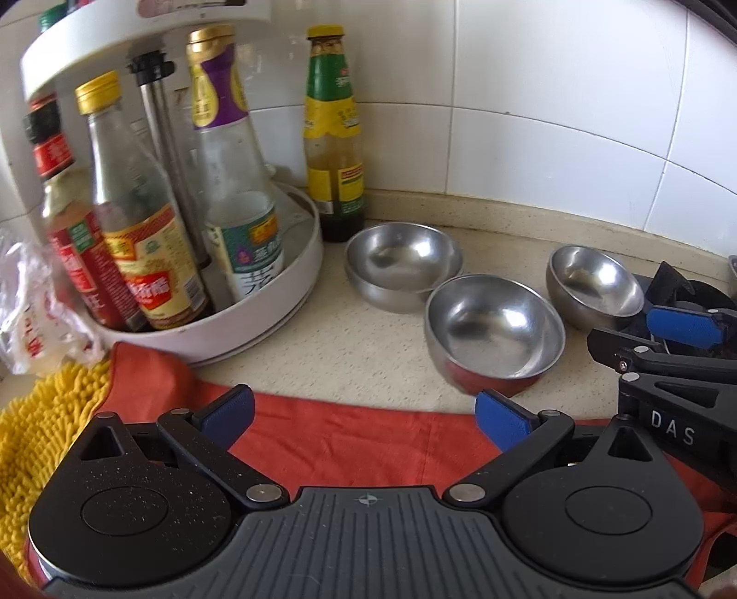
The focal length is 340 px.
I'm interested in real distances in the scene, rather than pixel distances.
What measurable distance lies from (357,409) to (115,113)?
28.2cm

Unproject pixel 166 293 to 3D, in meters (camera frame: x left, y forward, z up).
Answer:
(0.157, 0.238, 0.014)

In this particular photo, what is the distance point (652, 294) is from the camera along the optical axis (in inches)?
12.22

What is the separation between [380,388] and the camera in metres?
0.28

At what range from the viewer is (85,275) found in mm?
211

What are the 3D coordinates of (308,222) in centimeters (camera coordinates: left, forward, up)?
(6.1, 35.0, 9.3)

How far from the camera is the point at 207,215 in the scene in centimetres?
24.2

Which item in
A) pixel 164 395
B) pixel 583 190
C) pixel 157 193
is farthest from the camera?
pixel 583 190

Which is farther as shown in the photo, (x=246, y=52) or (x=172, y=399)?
(x=246, y=52)

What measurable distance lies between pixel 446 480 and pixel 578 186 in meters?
0.41

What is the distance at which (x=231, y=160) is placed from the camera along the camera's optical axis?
21.6 cm

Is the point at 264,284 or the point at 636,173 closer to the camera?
the point at 264,284

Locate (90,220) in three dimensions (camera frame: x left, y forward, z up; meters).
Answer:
(0.211, 0.194, 0.069)

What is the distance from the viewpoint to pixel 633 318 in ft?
0.85

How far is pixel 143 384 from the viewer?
0.24 meters

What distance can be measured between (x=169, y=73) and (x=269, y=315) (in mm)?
255

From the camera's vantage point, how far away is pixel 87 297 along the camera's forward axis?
0.745 feet

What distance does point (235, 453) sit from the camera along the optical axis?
0.23 m

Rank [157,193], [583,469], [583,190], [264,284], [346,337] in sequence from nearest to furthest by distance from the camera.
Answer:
[583,469], [157,193], [264,284], [346,337], [583,190]

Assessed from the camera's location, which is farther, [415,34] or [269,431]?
[415,34]

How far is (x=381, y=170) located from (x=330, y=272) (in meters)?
0.17

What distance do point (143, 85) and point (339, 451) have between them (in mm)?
365

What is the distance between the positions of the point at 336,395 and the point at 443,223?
0.963 ft
